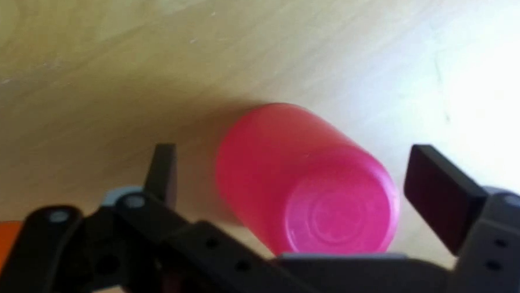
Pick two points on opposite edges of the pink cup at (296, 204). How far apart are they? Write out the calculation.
Actual span ≈ 5.7 cm
Opposite edges: (266, 246), (345, 137)
Apparent span = √((345 − 266)² + (246 − 137)²) = 135 px
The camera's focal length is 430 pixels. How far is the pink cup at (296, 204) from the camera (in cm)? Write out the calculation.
Depth = focal length × actual span / apparent span = 430 × 5.7 / 135 = 18.2 cm
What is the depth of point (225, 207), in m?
0.25
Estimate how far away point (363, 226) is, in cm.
17.0
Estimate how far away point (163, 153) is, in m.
0.14
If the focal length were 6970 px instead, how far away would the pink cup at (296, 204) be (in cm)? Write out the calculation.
Depth = focal length × actual span / apparent span = 6970 × 5.7 / 135 = 294.3 cm
